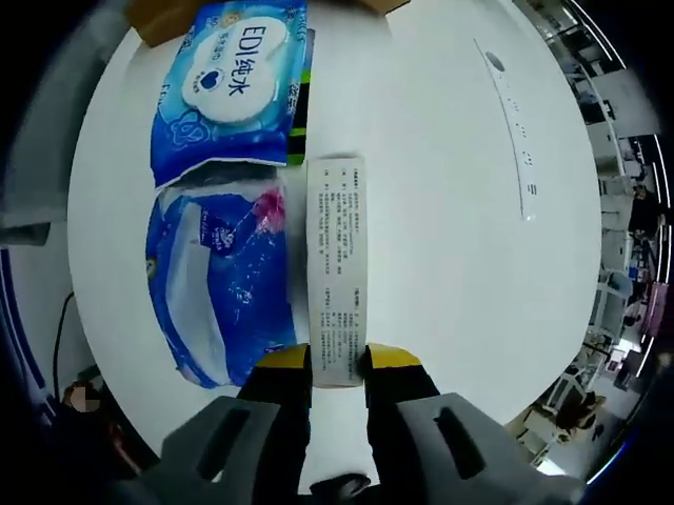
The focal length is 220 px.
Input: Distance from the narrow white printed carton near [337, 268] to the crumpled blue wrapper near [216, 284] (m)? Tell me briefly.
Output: About 0.058 m, straight-line.
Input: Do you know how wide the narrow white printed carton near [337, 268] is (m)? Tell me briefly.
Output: 0.027 m, roughly.
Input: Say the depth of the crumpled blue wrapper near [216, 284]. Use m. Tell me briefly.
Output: Depth: 0.092 m.
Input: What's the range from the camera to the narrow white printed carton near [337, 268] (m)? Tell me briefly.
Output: The depth is 0.100 m.
